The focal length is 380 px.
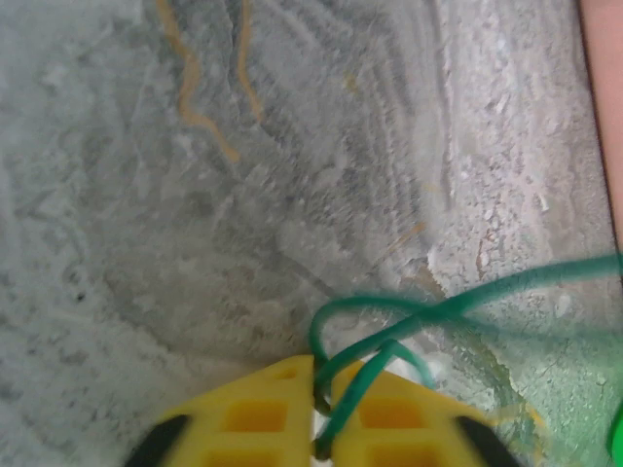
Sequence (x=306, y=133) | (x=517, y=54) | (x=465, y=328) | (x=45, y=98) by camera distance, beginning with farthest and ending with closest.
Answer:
(x=465, y=328), (x=517, y=54), (x=306, y=133), (x=45, y=98)

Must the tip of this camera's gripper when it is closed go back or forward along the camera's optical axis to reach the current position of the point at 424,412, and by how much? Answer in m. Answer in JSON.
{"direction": "back", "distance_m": 0.028}

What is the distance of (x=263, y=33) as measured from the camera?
0.216ft

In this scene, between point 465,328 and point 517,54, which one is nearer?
point 517,54

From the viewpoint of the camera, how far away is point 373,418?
0.237ft

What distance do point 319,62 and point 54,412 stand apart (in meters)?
0.08

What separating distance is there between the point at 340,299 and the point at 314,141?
3.8 centimetres

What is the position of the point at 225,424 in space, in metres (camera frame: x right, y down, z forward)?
(-0.015, 0.032, 0.063)

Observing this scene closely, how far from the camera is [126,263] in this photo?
6.6cm

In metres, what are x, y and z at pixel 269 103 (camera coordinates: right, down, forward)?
(-0.009, -0.024, 0.070)

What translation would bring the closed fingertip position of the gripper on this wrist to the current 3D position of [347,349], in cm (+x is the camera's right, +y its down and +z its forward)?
(0.7, -0.5, 0.5)

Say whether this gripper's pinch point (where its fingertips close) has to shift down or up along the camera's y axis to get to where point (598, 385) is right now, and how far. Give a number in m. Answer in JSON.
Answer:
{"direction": "down", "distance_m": 0.044}

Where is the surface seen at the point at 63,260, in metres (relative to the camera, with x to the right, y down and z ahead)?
(-0.041, 0.004, 0.061)

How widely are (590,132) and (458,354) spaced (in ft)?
0.28

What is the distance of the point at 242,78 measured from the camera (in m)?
0.07

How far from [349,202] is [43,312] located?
61mm

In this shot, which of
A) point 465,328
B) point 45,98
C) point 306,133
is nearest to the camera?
point 45,98

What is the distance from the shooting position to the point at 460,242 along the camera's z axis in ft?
0.35

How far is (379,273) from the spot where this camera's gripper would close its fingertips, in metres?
0.03

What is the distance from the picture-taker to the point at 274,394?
0.07 m

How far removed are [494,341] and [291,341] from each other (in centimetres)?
8.2

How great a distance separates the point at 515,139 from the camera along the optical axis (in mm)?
107

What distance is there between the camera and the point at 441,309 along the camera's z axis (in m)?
0.11

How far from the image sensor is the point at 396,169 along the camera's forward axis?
0.292 feet

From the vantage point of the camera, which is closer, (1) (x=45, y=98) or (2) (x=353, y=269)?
(1) (x=45, y=98)

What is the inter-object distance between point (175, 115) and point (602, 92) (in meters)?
0.12

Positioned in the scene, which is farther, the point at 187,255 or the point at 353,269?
the point at 353,269
